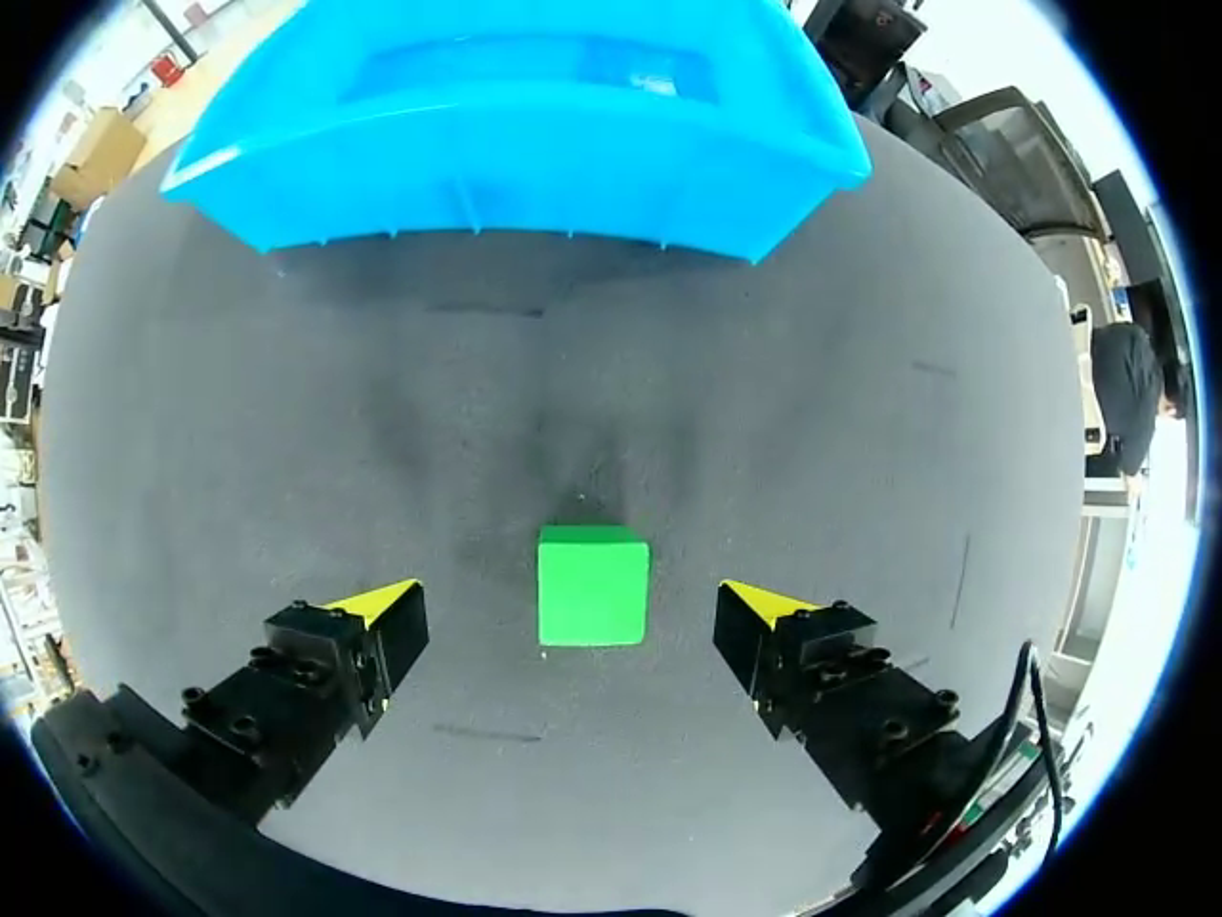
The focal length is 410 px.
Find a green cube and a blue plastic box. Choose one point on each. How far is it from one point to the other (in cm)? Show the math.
Green cube: pixel (592, 564), depth ≈ 9.7 cm
Blue plastic box: pixel (669, 123), depth ≈ 6.9 cm
Offset in the image plane ≈ 10.5 cm
Depth offset = 9.7 - 6.9 = 2.8 cm
Straight-line distance = √(offset in the image plane² + depth offset²) = √(10.5² + 2.8²) = 10.9 cm
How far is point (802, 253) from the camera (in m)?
0.135
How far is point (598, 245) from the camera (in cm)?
12.9
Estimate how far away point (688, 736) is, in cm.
12.5
